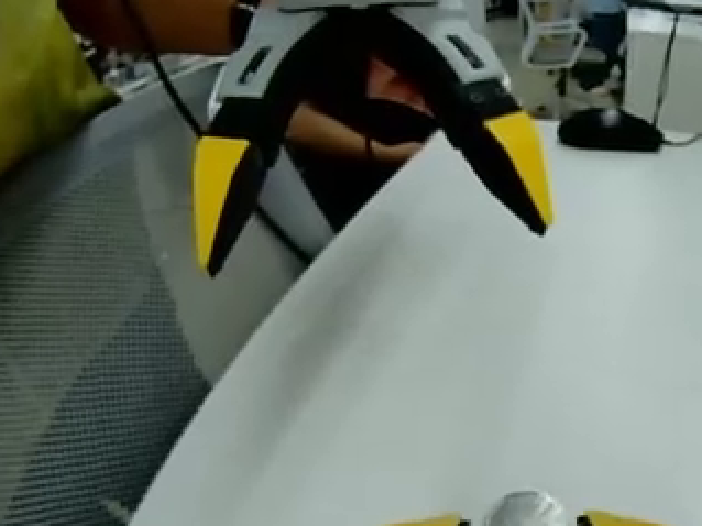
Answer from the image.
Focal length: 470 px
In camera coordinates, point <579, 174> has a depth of 36.9 cm.
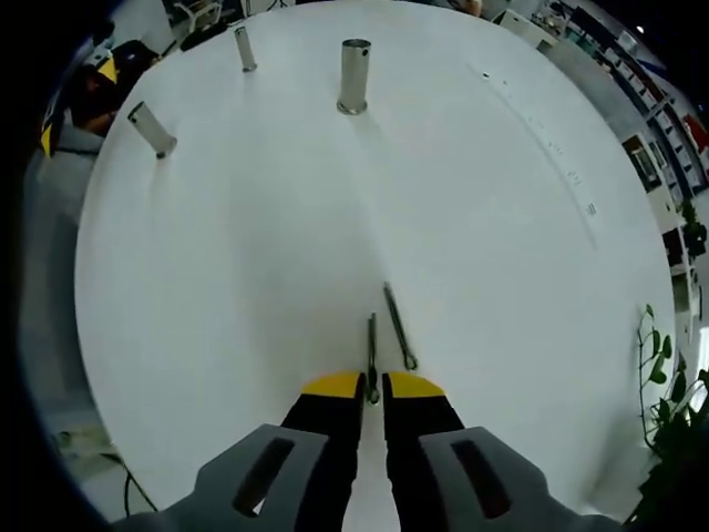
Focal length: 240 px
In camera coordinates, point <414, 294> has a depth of 13.3 cm.
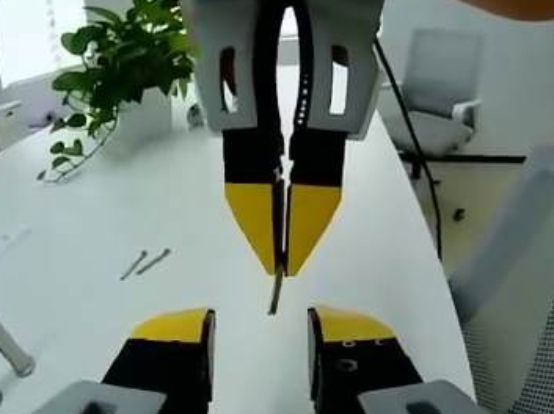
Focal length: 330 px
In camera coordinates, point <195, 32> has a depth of 12.0 cm.
